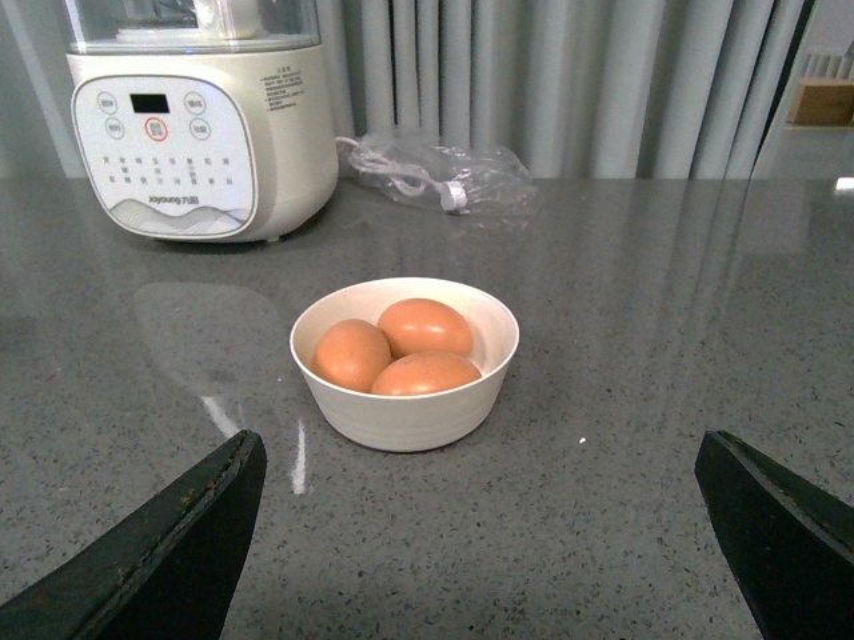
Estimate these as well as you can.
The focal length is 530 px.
Query: how much further forward from fingertips to the white bowl near (x=390, y=423)
Result: approximately 10.9 centimetres
Query: State whether the egg near (x=416, y=326) appears left or right of the gripper.
Result: left
Query: How far left or right should I steer the arm to line up with the white bowl near (x=390, y=423)?
Result: left 2.5 centimetres
